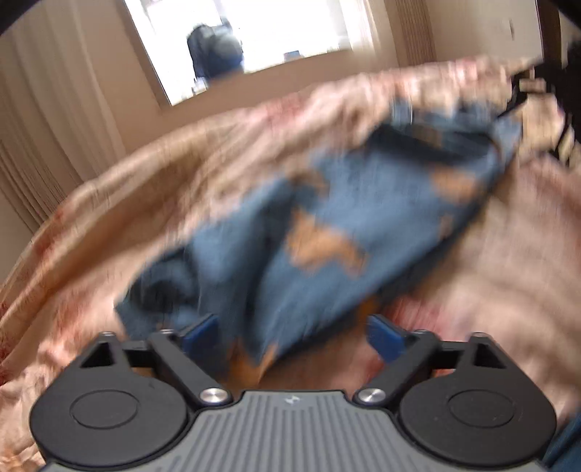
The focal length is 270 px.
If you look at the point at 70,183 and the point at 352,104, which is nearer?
the point at 352,104

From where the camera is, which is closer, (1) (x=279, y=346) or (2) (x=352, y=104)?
(1) (x=279, y=346)

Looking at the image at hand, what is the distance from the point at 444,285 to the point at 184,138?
50.0 cm

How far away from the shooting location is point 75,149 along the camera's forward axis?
1.193 metres

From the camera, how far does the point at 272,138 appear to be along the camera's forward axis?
40.6cm

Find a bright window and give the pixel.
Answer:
[254, 36]

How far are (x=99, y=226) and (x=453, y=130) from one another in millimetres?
569

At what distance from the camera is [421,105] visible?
1.355 feet

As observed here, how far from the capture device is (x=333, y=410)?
5.2 cm

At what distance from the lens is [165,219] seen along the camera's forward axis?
1.200 feet

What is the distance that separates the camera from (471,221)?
227 millimetres

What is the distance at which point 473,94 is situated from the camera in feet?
1.364

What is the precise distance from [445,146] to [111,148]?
1720 millimetres

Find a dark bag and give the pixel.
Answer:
[214,51]

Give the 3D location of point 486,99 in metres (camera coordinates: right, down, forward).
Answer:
(0.406, -0.323, 0.392)

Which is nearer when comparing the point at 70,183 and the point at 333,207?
the point at 333,207

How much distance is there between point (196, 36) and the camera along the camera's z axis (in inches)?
47.90

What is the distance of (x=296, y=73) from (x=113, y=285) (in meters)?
1.715

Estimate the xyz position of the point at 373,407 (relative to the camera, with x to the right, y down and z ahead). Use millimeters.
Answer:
(19, 37, 54)
